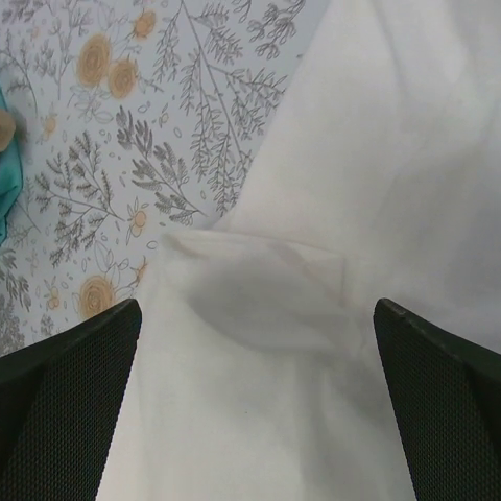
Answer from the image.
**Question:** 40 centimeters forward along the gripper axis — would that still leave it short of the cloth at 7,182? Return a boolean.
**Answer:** false

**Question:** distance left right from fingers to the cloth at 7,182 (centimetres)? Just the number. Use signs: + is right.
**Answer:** -21.1

